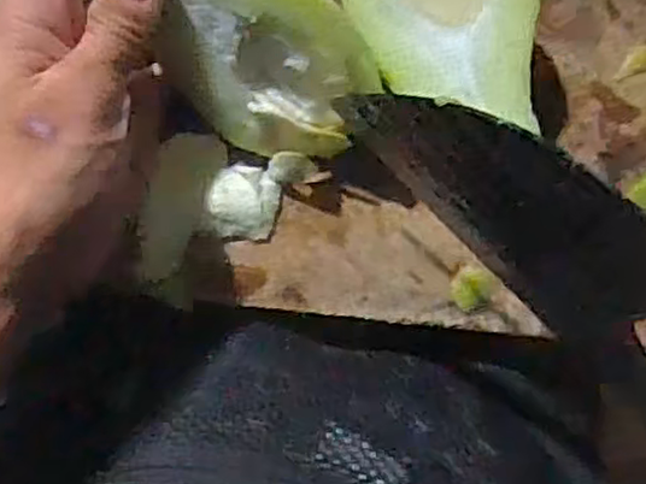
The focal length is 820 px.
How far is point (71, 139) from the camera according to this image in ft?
0.786

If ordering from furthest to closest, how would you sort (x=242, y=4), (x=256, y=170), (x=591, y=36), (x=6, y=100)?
1. (x=591, y=36)
2. (x=256, y=170)
3. (x=242, y=4)
4. (x=6, y=100)

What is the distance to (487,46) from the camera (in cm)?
31.2

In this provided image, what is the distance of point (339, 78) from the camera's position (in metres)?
0.288

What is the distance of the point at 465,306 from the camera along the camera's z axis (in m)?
0.335

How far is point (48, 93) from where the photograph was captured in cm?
23.9

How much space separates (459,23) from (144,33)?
121mm

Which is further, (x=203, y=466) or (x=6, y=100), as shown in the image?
(x=203, y=466)

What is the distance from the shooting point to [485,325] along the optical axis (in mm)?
337

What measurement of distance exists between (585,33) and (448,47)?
0.241ft

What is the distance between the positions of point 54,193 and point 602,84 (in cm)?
23.1

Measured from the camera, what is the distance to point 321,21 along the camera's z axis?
28.0 centimetres

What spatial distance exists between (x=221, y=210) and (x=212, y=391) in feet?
0.222

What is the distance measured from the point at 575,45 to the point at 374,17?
0.092 metres

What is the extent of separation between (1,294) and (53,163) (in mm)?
44

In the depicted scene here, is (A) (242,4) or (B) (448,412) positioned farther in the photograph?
(B) (448,412)

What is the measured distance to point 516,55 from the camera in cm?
31.3

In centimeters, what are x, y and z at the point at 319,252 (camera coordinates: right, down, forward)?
(-0.2, 0.4, 32.2)

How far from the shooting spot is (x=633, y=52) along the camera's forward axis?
0.356m

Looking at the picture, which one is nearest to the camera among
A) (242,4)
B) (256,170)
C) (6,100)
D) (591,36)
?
(6,100)

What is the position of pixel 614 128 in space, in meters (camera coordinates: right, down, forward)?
(0.119, -0.047, 0.353)

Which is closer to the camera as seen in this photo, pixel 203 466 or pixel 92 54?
pixel 92 54

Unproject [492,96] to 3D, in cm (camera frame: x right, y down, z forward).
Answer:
(6.2, -5.5, 31.3)
